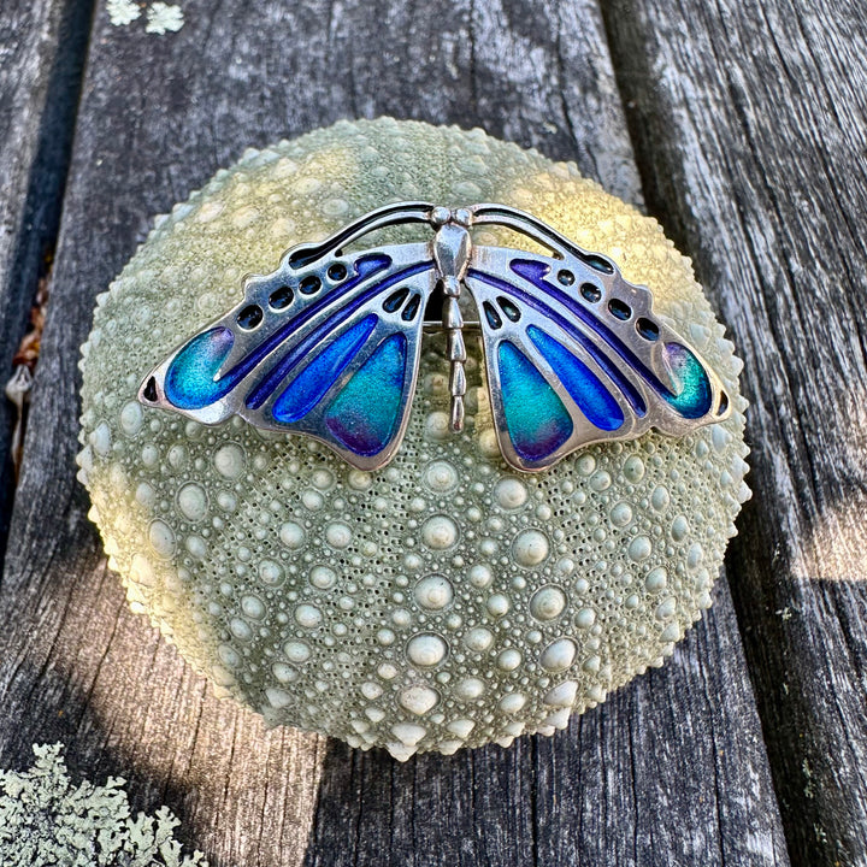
### Do you know how wide the butterfly wing at column 313, row 352 is?
roughly 1.8 centimeters

### check: width of the pale green urchin shell at column 426, row 529 < 8.1 centimeters? Yes or no?
yes

### how long the silver butterfly pendant at column 375, row 332 is?
roughly 4.4 centimeters

